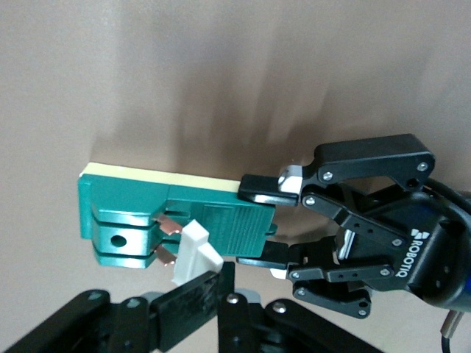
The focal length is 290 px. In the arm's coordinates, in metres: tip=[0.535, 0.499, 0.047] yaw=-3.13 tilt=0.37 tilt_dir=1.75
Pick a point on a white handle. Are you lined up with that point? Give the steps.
White handle: at (194, 251)
Going straight down, the gripper lands at: (217, 249)
Error right in the picture ≈ -0.012 m
Error up in the picture ≈ 0.024 m
Picture right, in the arm's axes = (cos(yaw), sin(yaw)) = (cos(-3.13), sin(-3.13)) = (-1.000, -0.012)
Picture up, in the arm's axes = (-sin(yaw), cos(yaw)) = (0.012, -1.000)
Move = error right · picture right + error up · picture up = -0.012 · (-1.000, -0.012) + 0.024 · (0.012, -1.000) = (0.012, -0.024) m
New position = tip + move = (0.535, 0.499) + (0.012, -0.024) = (0.547, 0.475) m
Distance to move = √(0.012² + (-0.024)²) = 0.027 m
Lined up (within 0.02 m)? 0.027 ≥ 0.02, so no
